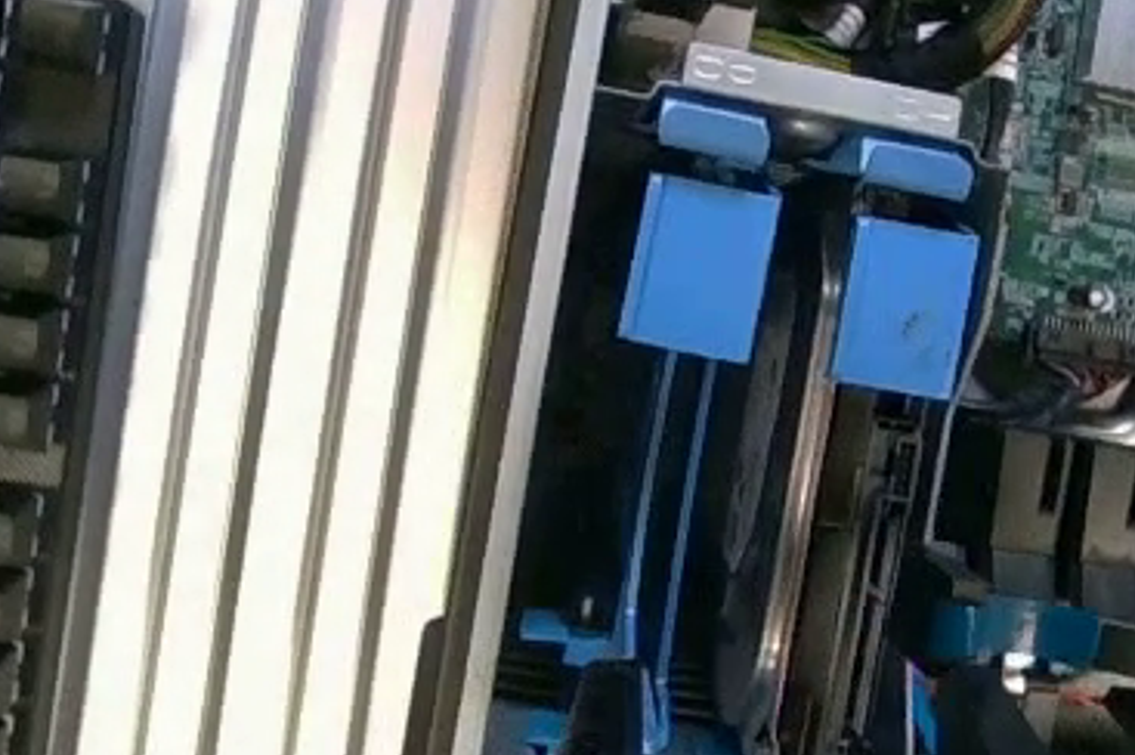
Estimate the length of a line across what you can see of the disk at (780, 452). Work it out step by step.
Physical size ≈ 9.1 cm
Edges: (743, 746), (809, 230)
Apparent size = sqrt((809 - 743)^2 + (746 - 230)^2) = 520 px
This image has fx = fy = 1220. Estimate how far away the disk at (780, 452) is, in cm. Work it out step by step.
Depth = focal length * physical size / apparent size = 1220 * 9.1 / 520 = 21.4 cm
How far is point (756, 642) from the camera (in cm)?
20.4
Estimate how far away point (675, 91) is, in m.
0.189
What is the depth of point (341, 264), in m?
0.339
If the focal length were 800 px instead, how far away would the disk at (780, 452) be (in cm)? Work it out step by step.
Depth = focal length * physical size / apparent size = 800 * 9.1 / 520 = 14.0 cm
